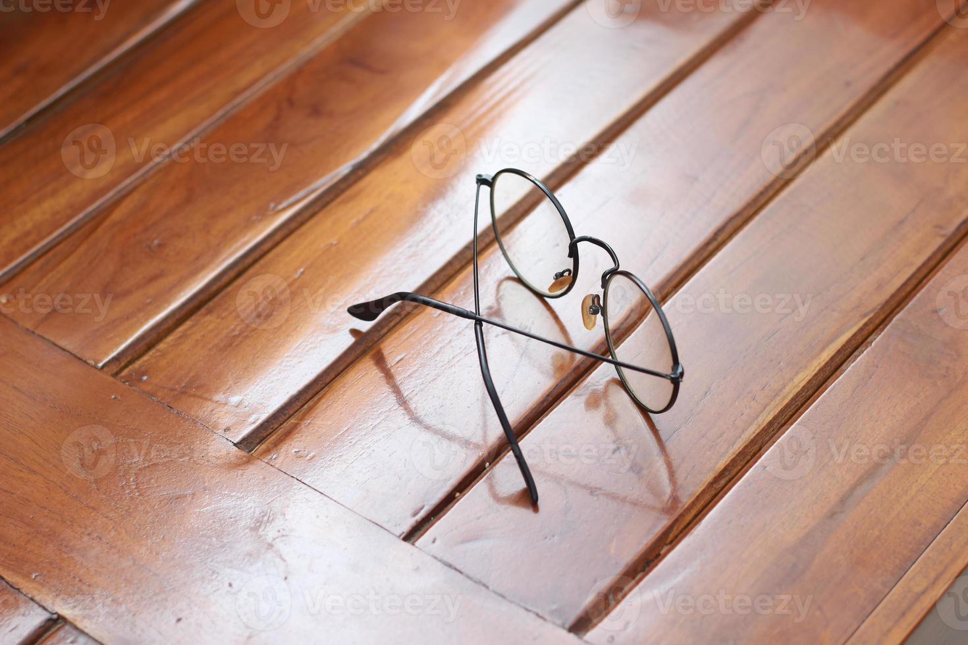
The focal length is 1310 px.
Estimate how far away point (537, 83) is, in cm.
59.3
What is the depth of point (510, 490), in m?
0.46
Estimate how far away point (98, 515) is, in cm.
46.0
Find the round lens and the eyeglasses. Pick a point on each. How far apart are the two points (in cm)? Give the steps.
Round lens: at (638, 340), depth ≈ 46.1 cm
Eyeglasses: at (556, 270), depth ≈ 49.8 cm
Offset in the image plane ≈ 3.7 cm
Depth offset = 49.8 − 46.1 = 3.7 cm
Total distance = √(offset in the image plane² + depth offset²) = √(3.7² + 3.7²) = 5.2 cm
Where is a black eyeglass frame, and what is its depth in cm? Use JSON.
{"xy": [478, 319], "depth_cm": 47.4}
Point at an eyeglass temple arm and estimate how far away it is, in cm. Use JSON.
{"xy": [459, 311], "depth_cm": 47.2}
